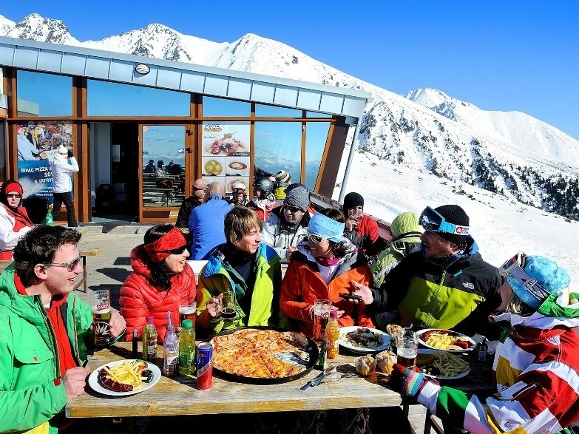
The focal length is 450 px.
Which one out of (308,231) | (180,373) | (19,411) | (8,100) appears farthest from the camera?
(8,100)

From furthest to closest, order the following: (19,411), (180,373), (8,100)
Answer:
(8,100) → (180,373) → (19,411)

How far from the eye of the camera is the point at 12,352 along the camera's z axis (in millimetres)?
2154

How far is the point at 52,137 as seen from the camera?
36.8ft

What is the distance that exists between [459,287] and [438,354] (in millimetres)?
739

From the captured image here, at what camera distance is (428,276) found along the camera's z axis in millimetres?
3372

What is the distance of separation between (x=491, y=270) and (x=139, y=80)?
9.97 meters

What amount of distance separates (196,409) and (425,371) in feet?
4.24

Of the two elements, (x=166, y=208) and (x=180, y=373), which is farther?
(x=166, y=208)

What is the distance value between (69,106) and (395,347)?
429 inches

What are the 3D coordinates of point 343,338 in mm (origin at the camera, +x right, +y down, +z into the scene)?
(360, 813, 2971)

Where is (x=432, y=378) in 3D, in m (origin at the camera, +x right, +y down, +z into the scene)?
(0.79, 0.89, 2.45)

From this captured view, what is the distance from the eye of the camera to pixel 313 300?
3320 mm

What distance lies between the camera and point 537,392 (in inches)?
78.4

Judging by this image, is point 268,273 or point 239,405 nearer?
point 239,405

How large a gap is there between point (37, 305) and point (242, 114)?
9.81 metres

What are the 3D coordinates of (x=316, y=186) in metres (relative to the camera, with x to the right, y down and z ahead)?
(0.75, -0.83, 12.25)

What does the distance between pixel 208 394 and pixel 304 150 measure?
397 inches

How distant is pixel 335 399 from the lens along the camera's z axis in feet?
7.42

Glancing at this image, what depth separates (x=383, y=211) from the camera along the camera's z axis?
77.5 feet

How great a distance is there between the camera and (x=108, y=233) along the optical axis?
10081 mm

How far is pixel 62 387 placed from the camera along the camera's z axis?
215cm

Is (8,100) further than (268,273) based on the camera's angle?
Yes
